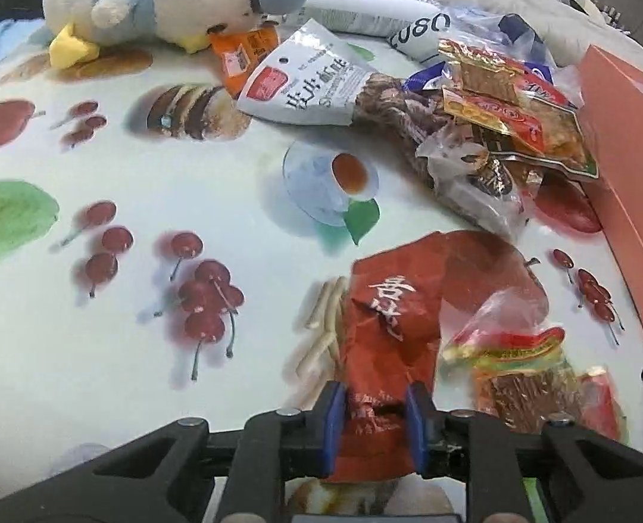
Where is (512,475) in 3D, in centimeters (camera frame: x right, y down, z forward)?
(3.4, 3.9, 6.9)

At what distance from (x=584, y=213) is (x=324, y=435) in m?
0.355

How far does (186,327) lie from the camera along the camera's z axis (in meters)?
0.199

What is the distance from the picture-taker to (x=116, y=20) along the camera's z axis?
317mm

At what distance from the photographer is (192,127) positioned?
31.6cm

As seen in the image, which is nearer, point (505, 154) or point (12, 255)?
point (12, 255)

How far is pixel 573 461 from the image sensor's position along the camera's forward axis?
0.228 feet

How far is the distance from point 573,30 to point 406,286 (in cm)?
78.6

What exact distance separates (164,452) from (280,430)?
0.027m

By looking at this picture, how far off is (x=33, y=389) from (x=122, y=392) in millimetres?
43

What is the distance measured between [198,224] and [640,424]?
28.7cm

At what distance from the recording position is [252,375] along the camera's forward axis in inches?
7.50

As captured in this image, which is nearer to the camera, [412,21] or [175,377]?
[175,377]

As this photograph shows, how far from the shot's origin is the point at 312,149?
0.321 metres

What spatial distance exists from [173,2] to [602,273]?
16.96 inches

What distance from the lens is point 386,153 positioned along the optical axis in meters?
0.337

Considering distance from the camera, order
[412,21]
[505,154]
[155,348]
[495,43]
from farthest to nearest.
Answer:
[412,21] → [495,43] → [505,154] → [155,348]

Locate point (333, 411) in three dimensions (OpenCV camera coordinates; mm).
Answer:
(3, 41, 117)

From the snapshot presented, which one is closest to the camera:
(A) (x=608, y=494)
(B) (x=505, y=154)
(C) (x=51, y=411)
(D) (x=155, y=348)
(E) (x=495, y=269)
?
(A) (x=608, y=494)

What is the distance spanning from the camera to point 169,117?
1.053ft

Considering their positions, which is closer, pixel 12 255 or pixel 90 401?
pixel 90 401

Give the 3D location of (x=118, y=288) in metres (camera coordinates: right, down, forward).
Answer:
(-0.101, 0.012, 0.205)

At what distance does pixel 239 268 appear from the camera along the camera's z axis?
0.759ft
